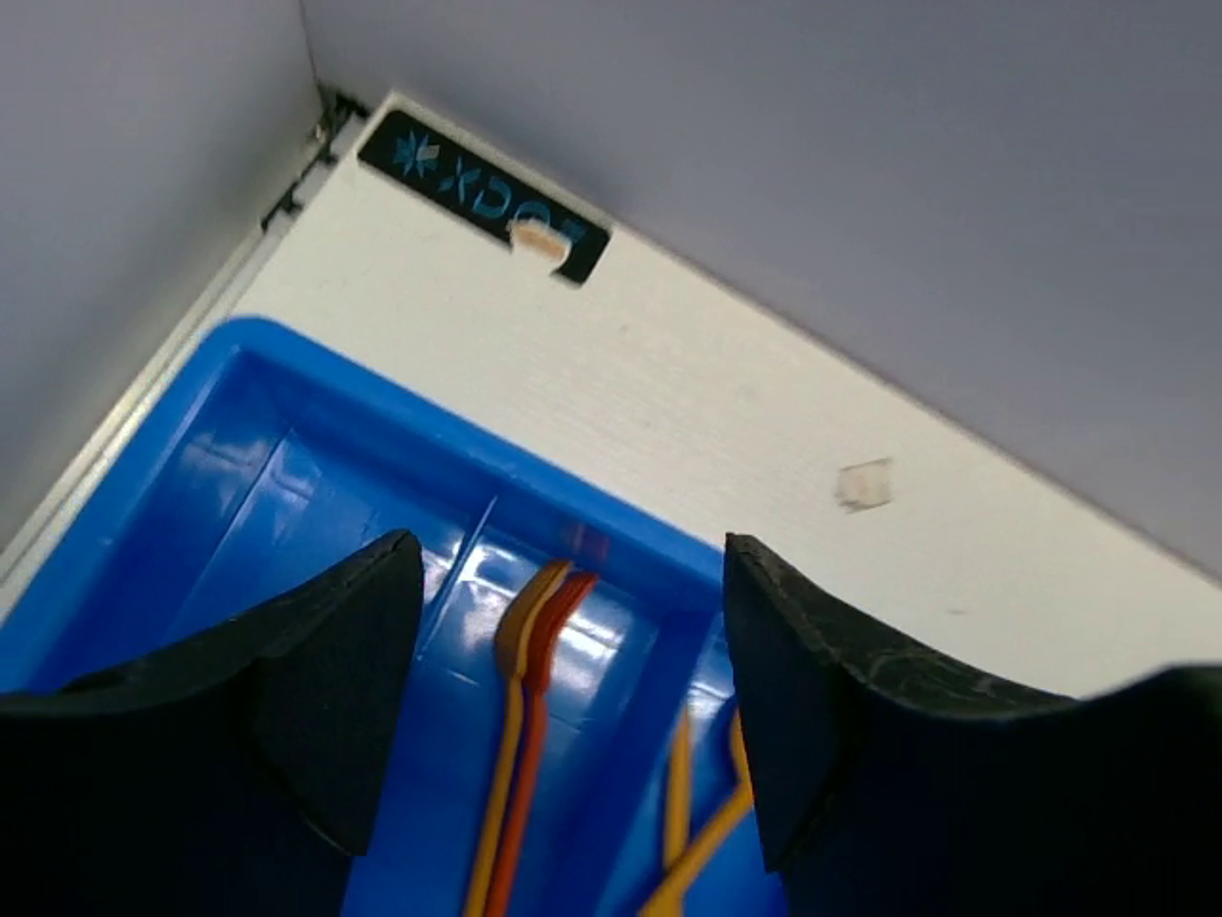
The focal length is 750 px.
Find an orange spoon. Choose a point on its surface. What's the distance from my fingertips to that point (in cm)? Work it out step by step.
Where the fingertips would meet: at (569, 550), depth ≈ 14.9 cm
Orange spoon: at (575, 591), depth ≈ 28.1 cm
Ahead = object depth - fingertip depth = 28.1 - 14.9 = 13.2 cm
Right of the fingertips ≈ -0.2 cm
Down from the fingertips ≈ 3.0 cm
Total distance = sqrt(ahead^2 + right^2 + down^2) = sqrt(13.2^2 + (-0.2)^2 + 3.0^2) = 13.5 cm
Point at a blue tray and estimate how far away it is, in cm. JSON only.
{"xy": [277, 457], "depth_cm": 27.8}
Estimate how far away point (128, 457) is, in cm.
19.4
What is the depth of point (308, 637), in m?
0.093
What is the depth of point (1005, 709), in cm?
6.2
